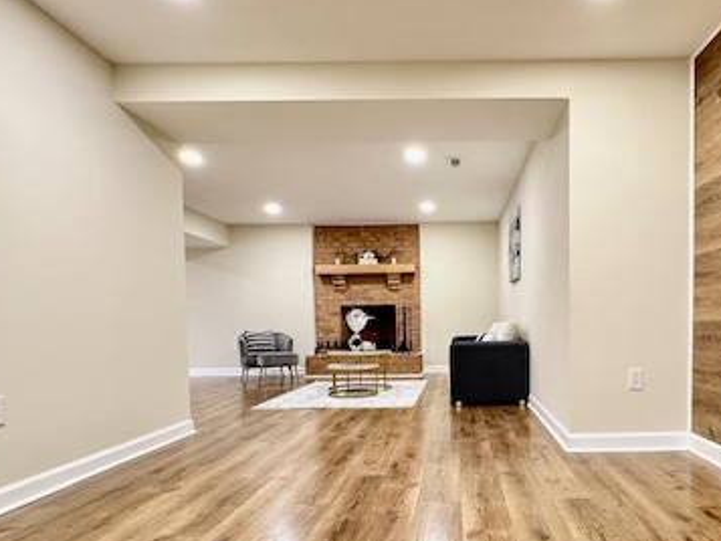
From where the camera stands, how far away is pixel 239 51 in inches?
123

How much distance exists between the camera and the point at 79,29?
10.1 feet

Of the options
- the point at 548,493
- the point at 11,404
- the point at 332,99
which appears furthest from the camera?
the point at 332,99

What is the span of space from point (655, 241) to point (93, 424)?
3.33 m

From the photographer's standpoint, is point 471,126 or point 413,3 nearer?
point 413,3

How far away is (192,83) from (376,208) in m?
3.95

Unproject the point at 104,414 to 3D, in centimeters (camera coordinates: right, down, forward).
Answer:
(-137, 84, 298)

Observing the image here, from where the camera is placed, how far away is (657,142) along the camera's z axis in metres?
2.72

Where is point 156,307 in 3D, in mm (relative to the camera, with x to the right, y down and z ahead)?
(-1268, 294, 3564)

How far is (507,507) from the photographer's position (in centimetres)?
183

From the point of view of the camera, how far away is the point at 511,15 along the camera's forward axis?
2538 millimetres

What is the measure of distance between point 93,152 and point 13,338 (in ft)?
3.79

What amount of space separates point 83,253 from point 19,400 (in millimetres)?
844

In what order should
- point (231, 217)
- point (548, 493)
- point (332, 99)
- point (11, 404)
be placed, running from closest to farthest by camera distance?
point (548, 493), point (11, 404), point (332, 99), point (231, 217)

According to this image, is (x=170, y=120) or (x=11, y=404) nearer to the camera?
(x=11, y=404)

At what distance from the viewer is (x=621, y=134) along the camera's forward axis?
2775 mm

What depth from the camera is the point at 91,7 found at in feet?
9.43

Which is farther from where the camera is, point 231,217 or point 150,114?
point 231,217

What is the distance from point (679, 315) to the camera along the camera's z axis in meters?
2.58

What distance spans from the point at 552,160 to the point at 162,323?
9.56ft

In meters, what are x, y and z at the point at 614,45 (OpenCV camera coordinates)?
(1.44, -1.23, 2.69)

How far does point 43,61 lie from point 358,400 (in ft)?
11.3

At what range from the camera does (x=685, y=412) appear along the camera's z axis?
250 cm
